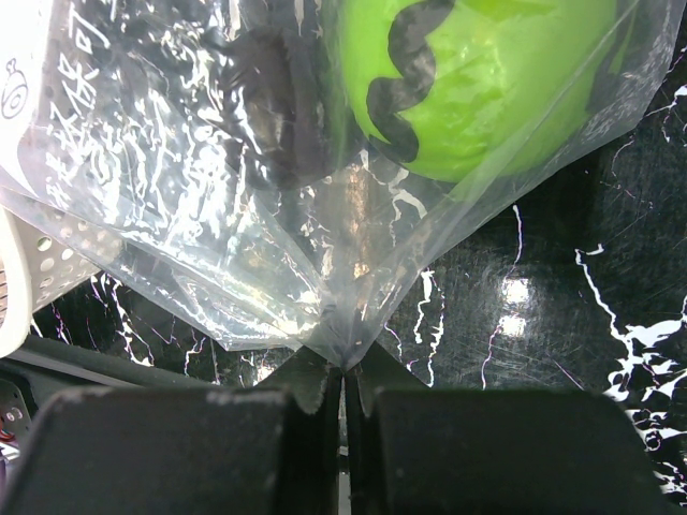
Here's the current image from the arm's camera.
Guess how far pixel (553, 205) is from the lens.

about 175 millimeters

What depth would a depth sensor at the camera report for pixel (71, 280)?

about 233 millimeters

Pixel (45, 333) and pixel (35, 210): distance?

about 233 millimeters

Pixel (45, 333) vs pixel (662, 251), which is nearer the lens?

pixel (662, 251)

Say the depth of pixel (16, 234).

about 182 millimeters

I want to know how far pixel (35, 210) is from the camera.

about 181 millimeters

